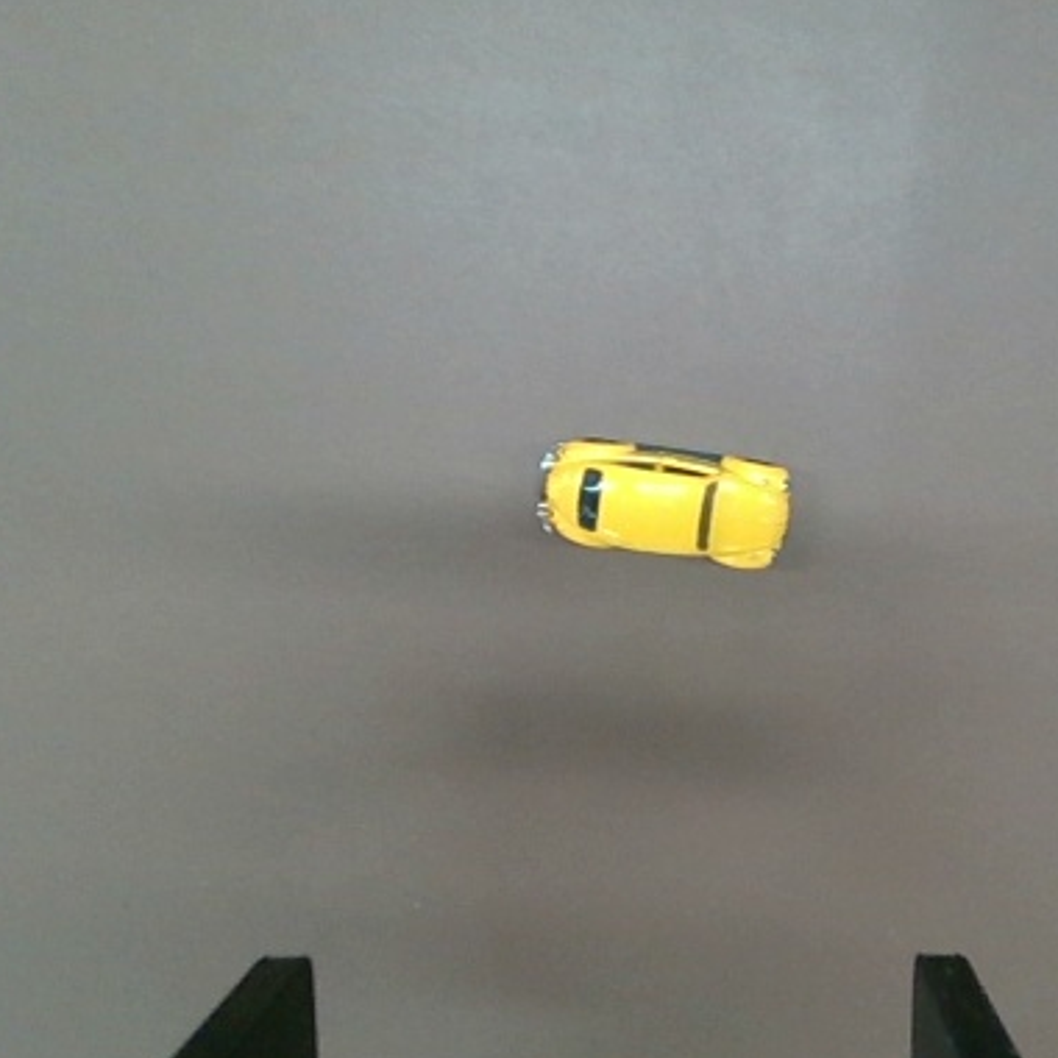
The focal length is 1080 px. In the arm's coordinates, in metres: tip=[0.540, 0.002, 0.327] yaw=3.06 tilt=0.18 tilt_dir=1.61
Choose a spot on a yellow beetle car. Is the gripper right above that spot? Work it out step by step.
Yellow beetle car: at (611, 494)
Spot straight below the gripper: (643, 532)
Offset right in the image: about -0.013 m
Offset up in the image: about 0.017 m
Image right, in the arm's axes = (cos(yaw), sin(yaw)) = (cos(3.06), sin(3.06)) = (-0.997, 0.082)
Image up, in the arm's axes = (-sin(yaw), cos(yaw)) = (-0.082, -0.997)
Move = offset right * image right + offset up * image up = -0.013 * (-0.997, 0.082) + 0.017 * (-0.082, -0.997) = (0.012, -0.018) m
New position = tip + move = (0.540, 0.002) + (0.012, -0.018) = (0.552, -0.016) m
Distance to move = sqrt(0.012^2 + (-0.018)^2) = 0.022 m
Lined up (within 0.02 m)? 0.022 >= 0.02, so no
